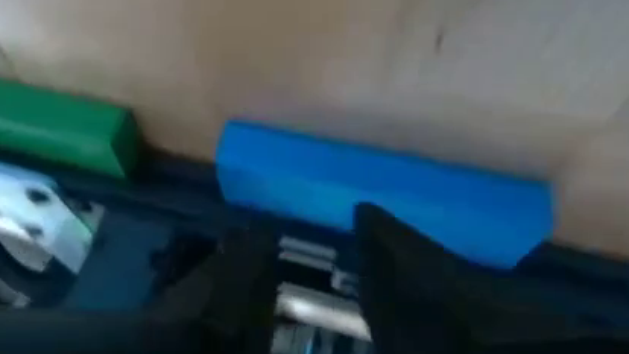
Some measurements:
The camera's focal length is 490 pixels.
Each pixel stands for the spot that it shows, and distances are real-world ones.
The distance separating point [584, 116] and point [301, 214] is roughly 8.1cm.
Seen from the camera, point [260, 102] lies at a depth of 13.7cm.
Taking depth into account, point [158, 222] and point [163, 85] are 5.2cm apart.
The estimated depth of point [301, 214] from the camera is 15.8cm.
